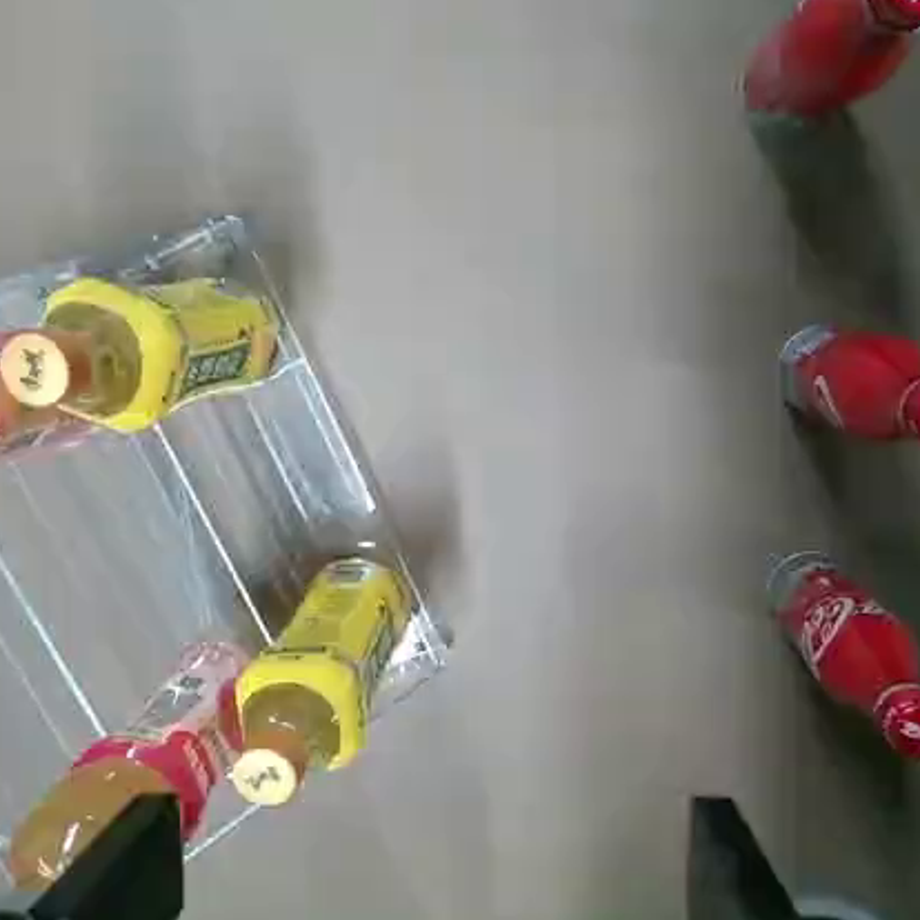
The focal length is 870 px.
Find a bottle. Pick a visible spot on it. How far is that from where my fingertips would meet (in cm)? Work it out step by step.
Where the fingertips would meet: at (440, 810), depth ≈ 15.6 cm
Bottle: at (307, 694), depth ≈ 41.0 cm
Forward = object depth - fingertip depth = 41.0 - 15.6 = 25.4 cm
Right of the fingertips ≈ -7.7 cm
Down from the fingertips ≈ 2.8 cm
Total distance = √(forward² + right² + down²) = √(25.4² + (-7.7)² + 2.8²) = 26.7 cm
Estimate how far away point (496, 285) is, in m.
0.522
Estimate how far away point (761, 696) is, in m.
0.585
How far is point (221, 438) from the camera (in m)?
0.564
